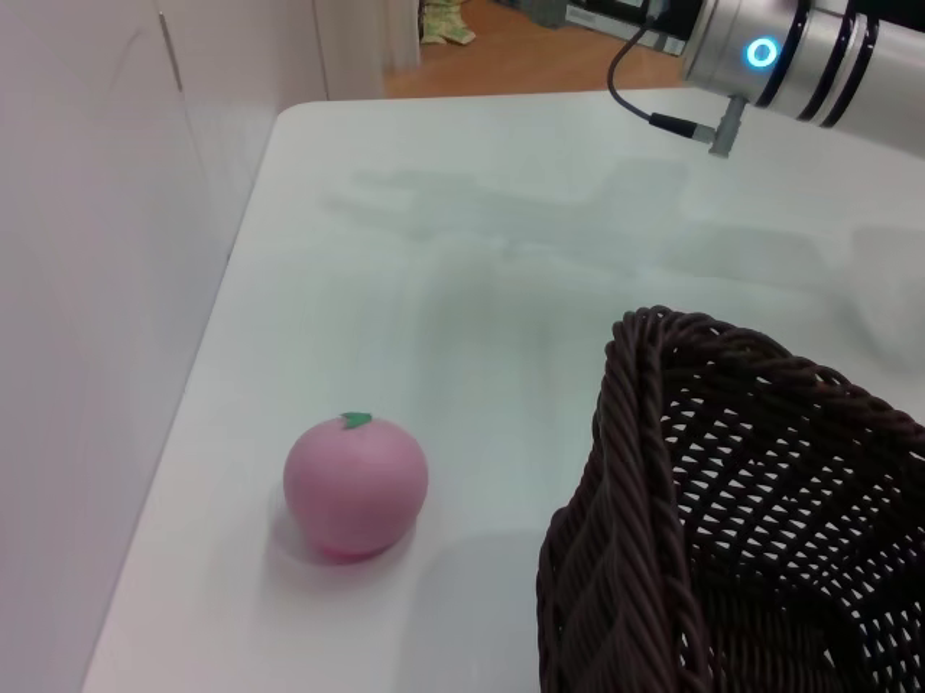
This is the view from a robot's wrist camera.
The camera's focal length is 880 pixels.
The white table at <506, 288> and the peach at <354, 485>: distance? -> ~23.5cm
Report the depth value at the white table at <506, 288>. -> ~56.5cm
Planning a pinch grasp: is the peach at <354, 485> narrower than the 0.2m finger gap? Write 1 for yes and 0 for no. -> 1
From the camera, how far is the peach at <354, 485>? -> ~36.4cm
